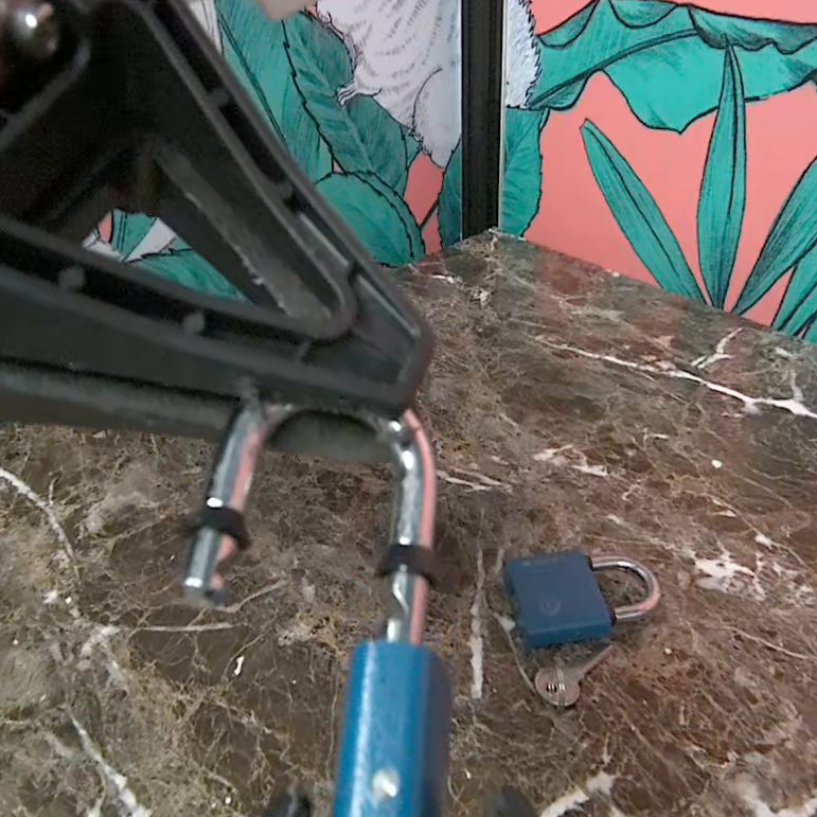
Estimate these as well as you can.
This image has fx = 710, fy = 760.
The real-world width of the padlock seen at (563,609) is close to 4 cm.
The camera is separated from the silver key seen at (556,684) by 31 cm.
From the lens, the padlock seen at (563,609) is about 32 cm away.
